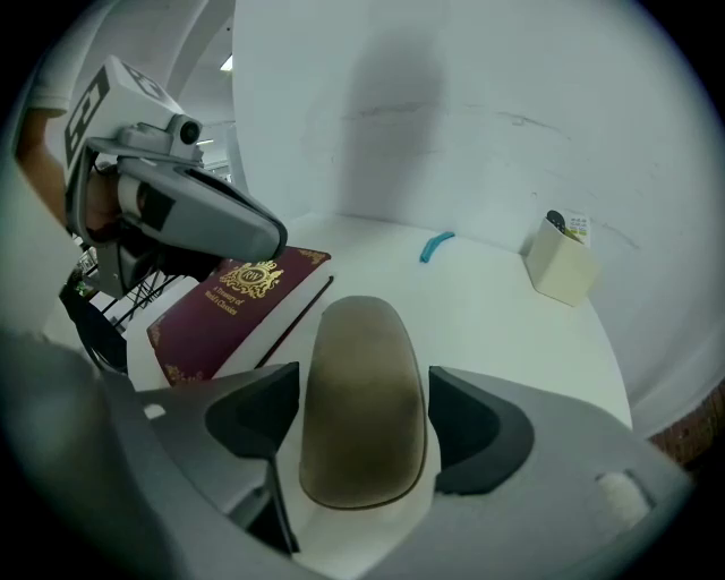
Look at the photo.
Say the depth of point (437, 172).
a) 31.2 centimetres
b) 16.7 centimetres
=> a)
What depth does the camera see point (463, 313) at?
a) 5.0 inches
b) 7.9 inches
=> b)
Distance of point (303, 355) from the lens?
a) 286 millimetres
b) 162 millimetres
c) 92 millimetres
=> b)
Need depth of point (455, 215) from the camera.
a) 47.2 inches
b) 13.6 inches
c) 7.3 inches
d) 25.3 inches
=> b)
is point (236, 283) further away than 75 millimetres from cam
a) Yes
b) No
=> a)
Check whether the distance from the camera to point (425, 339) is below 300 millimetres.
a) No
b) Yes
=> b)
